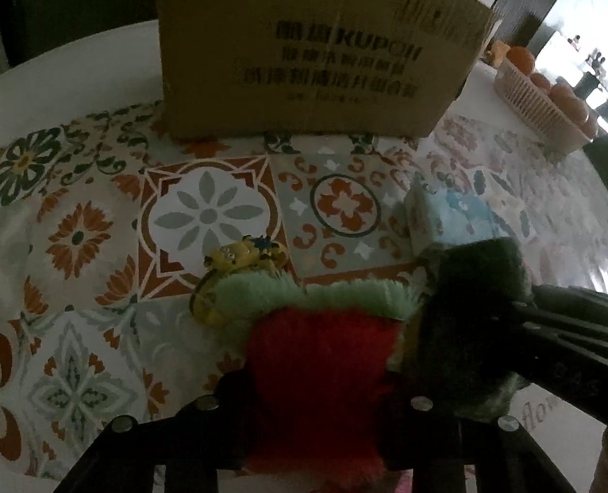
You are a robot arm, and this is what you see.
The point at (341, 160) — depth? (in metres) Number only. 0.225
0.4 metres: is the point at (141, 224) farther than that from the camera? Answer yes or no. no
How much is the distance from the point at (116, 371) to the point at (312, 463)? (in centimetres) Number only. 11.4
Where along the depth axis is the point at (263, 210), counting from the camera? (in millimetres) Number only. 188
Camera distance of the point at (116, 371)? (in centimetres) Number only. 12.4
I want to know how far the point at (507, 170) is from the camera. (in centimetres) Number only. 29.1
